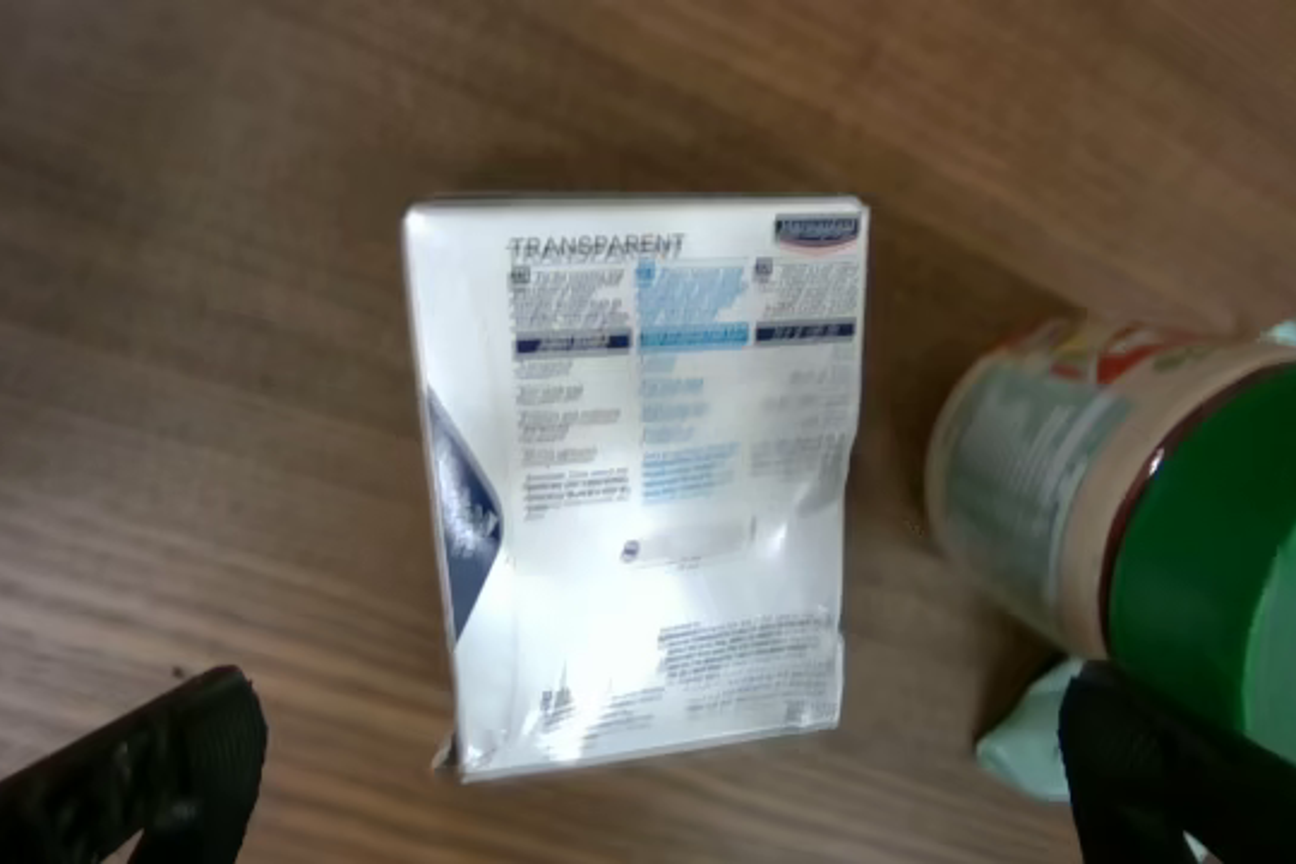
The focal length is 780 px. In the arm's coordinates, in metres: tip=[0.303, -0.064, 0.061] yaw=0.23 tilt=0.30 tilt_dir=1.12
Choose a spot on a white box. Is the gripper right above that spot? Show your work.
White box: pixel (644, 490)
Where the gripper would land: (607, 552)
Offset right in the image ≈ 0.007 m
Offset up in the image ≈ 0.012 m
Image right, in the arm's axes = (cos(yaw), sin(yaw)) = (cos(0.23), sin(0.23)) = (0.974, 0.228)
Image up, in the arm's axes = (-sin(yaw), cos(yaw)) = (-0.228, 0.974)
Move = offset right · image right + offset up · image up = 0.007 · (0.974, 0.228) + 0.012 · (-0.228, 0.974) = (0.004, 0.013) m
New position = tip + move = (0.303, -0.064) + (0.004, 0.013) = (0.307, -0.051) m
Distance to move = √(0.004² + 0.013²) = 0.014 m
Lined up (within 0.02 m)? 0.014 < 0.02, so yes
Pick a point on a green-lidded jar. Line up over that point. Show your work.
Green-lidded jar: pixel (1242, 565)
Where the gripper would land: (607, 552)
Offset right in the image ≈ 0.077 m
Offset up in the image ≈ 0.016 m
Image right, in the arm's axes = (cos(yaw), sin(yaw)) = (cos(0.23), sin(0.23)) = (0.974, 0.228)
Image up, in the arm's axes = (-sin(yaw), cos(yaw)) = (-0.228, 0.974)
Move = offset right · image right + offset up · image up = 0.077 · (0.974, 0.228) + 0.016 · (-0.228, 0.974) = (0.071, 0.033) m
New position = tip + move = (0.303, -0.064) + (0.071, 0.033) = (0.374, -0.031) m
Distance to move = √(0.071² + 0.033²) = 0.078 m
Lined up before the move (within 0.02 m)? 0.078 ≥ 0.02, so no
